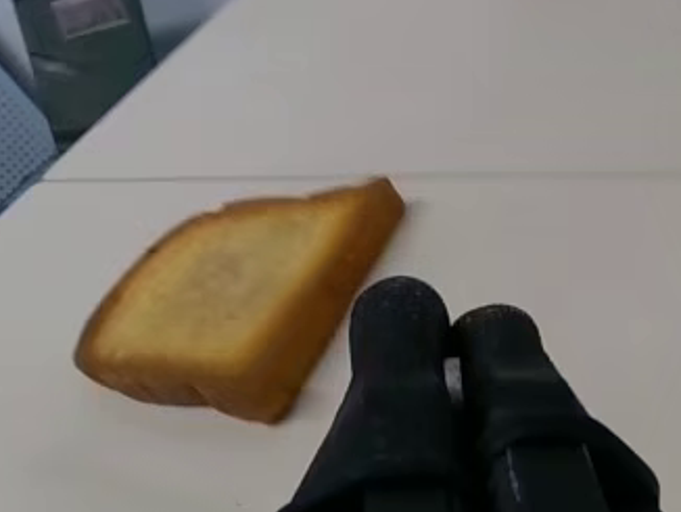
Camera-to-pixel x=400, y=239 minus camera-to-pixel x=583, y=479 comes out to 10.7 inches.
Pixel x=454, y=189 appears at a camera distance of 13.6 inches.
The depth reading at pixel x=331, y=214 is 13.4 inches.
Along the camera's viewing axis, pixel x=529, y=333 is 3.7 inches out.
